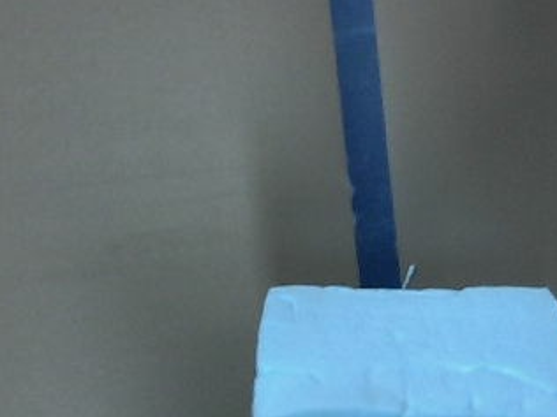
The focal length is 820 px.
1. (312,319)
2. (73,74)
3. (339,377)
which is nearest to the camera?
(339,377)

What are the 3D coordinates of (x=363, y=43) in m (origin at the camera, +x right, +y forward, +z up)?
(0.020, 0.185, 0.038)

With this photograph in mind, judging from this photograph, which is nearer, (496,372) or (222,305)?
(496,372)

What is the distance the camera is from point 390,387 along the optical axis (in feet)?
0.450

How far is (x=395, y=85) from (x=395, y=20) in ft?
0.049

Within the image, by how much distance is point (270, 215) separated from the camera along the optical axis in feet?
0.646

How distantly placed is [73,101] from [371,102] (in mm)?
69

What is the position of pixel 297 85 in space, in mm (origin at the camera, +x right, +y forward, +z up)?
(4, 189, 29)

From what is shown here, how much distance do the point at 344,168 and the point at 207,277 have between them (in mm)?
43

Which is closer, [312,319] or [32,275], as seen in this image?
[312,319]

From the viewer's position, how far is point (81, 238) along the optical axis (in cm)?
20.2

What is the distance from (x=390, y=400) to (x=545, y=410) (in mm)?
25

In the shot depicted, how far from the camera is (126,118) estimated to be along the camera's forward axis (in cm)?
19.4

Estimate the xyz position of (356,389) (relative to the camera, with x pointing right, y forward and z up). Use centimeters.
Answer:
(1.3, 13.8, -3.0)

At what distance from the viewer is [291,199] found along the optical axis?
0.196 m

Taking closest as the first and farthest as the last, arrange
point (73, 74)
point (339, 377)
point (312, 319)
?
1. point (339, 377)
2. point (312, 319)
3. point (73, 74)

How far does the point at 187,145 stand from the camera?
19.4cm

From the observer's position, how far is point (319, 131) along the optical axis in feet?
0.627

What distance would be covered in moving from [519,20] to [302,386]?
99mm

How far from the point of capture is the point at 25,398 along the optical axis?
213mm

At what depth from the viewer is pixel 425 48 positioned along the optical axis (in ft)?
0.606

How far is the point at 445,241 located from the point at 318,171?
3.5cm
